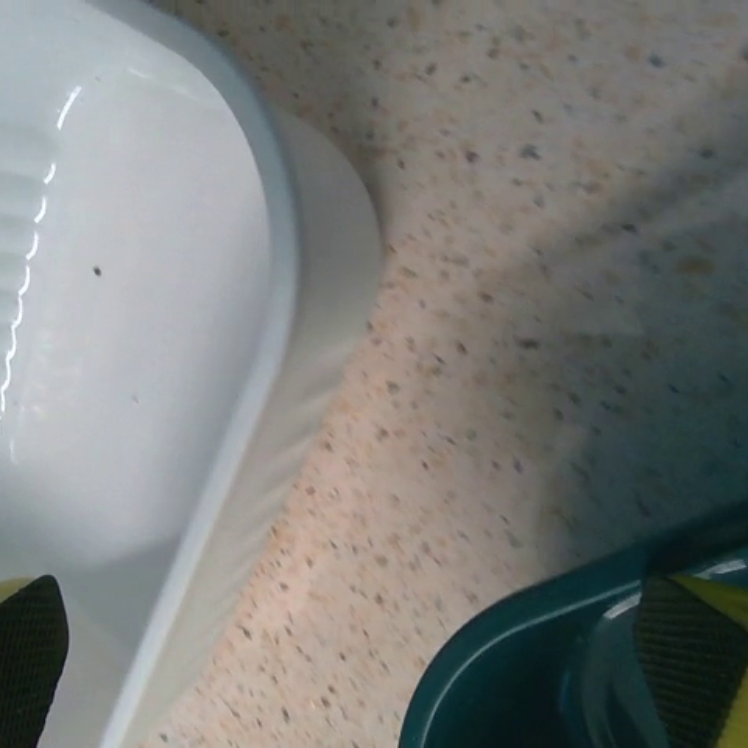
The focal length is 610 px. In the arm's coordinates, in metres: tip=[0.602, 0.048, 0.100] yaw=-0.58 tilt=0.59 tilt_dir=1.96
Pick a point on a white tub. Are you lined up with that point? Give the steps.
White tub: at (27, 281)
Where the gripper would land: (495, 471)
Error right in the image ≈ -0.191 m
Error up in the image ≈ 0.056 m
Image right, in the arm's axes = (cos(yaw), sin(yaw)) = (cos(-0.58), sin(-0.58)) = (0.836, -0.548)
Image up, in the arm's axes = (-sin(yaw), cos(yaw)) = (0.548, 0.836)
Move = error right · image right + error up · image up = -0.191 · (0.836, -0.548) + 0.056 · (0.548, 0.836) = (-0.129, 0.151) m
Target = tip + move = (0.602, 0.048) + (-0.129, 0.151) = (0.473, 0.199) m
Length of the move = √((-0.129)² + 0.151²) = 0.199 m
Lined up (within 0.02 m)? 0.199 ≥ 0.02, so no
